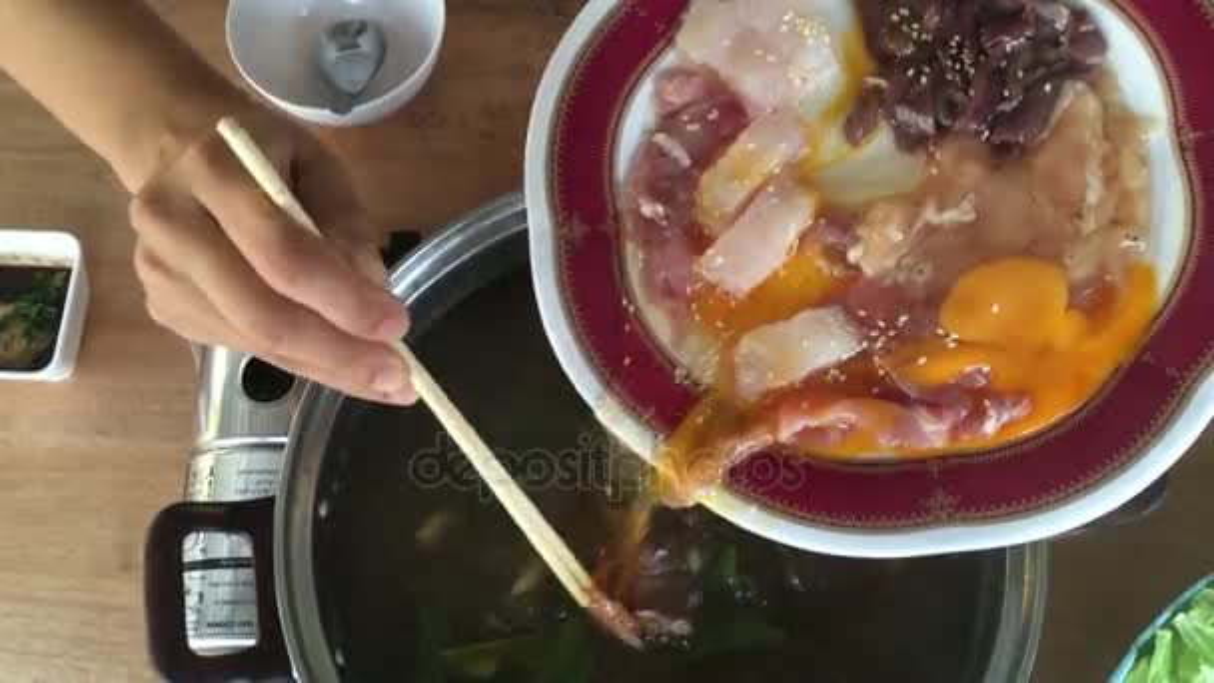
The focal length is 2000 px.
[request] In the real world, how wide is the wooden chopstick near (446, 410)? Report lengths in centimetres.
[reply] Approximately 0.7 centimeters.
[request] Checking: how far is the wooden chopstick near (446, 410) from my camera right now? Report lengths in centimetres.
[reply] Approximately 64.1 centimeters.
